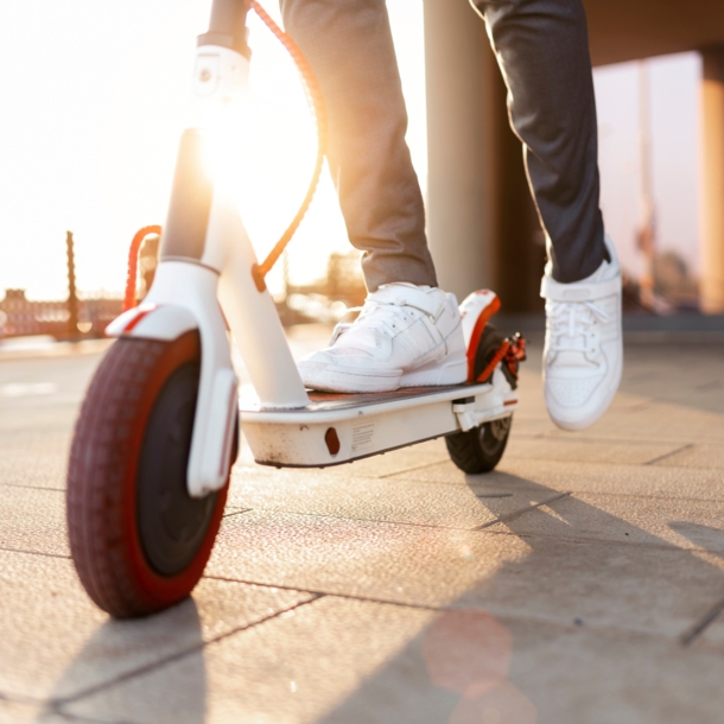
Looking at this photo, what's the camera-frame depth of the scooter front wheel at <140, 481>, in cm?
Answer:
113.6 centimeters
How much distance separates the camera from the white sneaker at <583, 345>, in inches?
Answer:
65.1 inches
